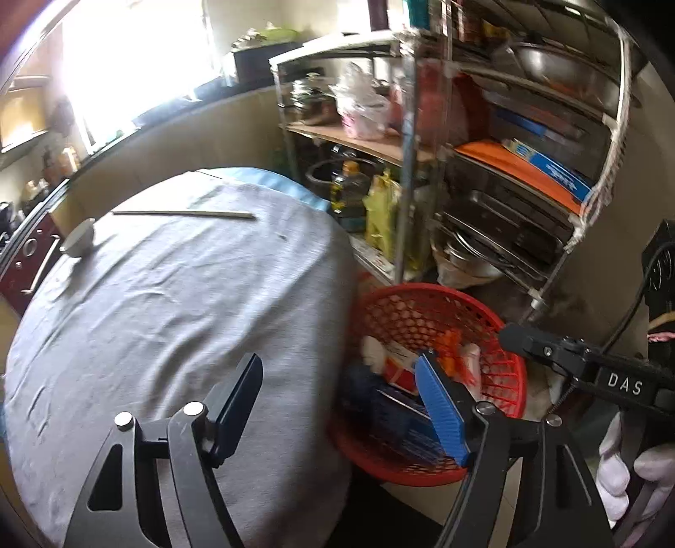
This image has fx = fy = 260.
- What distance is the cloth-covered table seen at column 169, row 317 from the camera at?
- The camera is 26 cm from the cloth-covered table seen at column 169, row 317.
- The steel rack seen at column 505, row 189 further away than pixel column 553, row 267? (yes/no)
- yes
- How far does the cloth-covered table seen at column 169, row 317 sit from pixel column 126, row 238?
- Looks like 31 cm.
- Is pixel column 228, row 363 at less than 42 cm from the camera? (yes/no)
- yes
